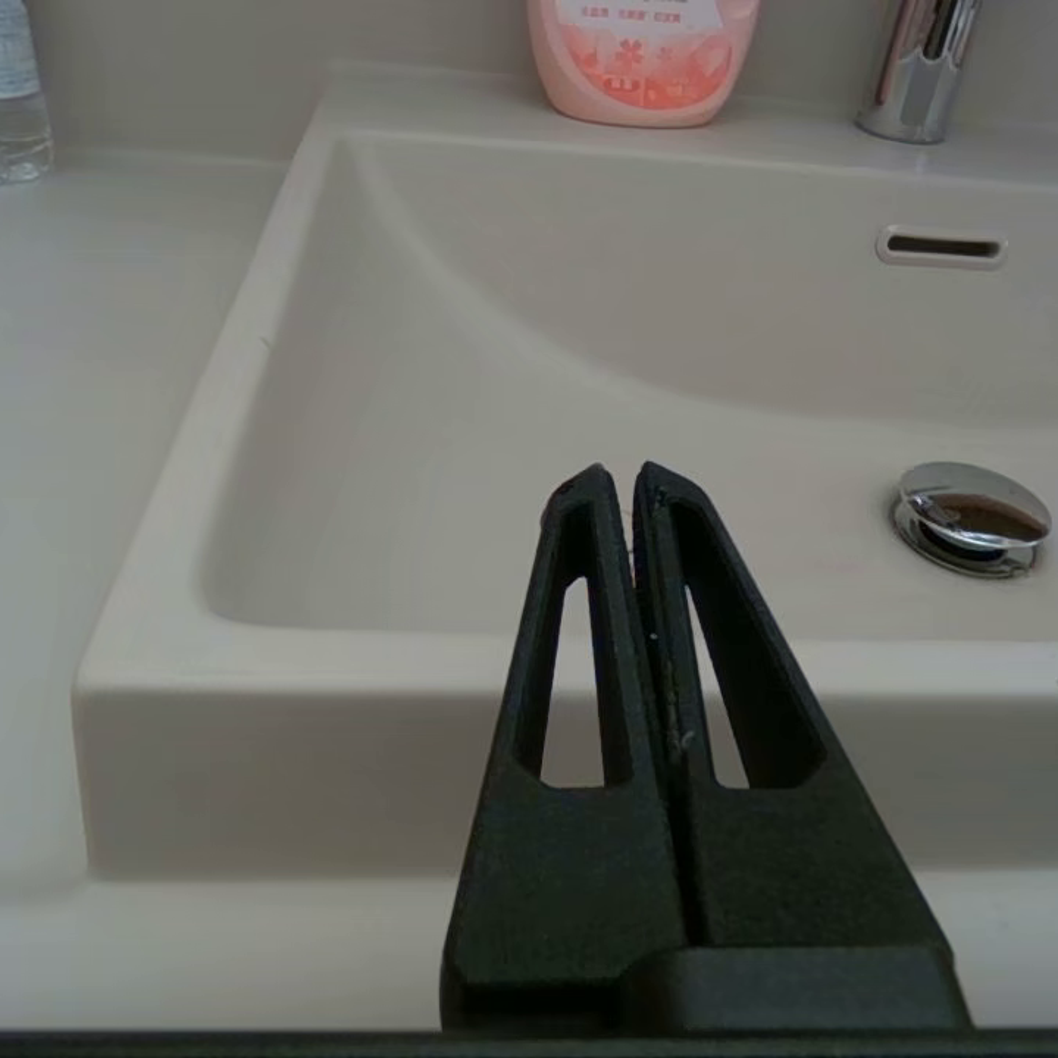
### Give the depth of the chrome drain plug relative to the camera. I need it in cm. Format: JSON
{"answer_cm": 43.2}

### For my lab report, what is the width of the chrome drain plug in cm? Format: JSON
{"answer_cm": 6.8}

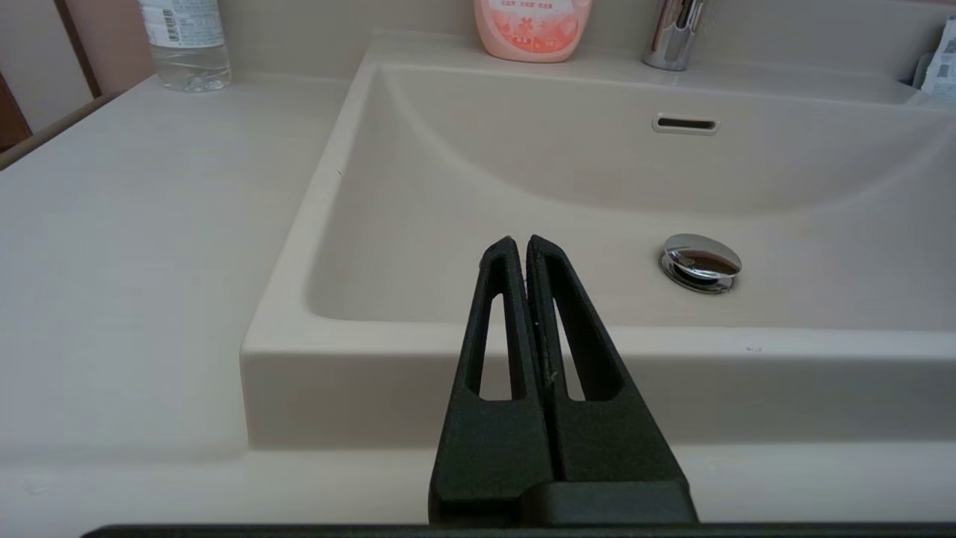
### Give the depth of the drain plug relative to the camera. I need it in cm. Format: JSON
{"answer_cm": 43.0}

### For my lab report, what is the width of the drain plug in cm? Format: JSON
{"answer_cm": 6.8}

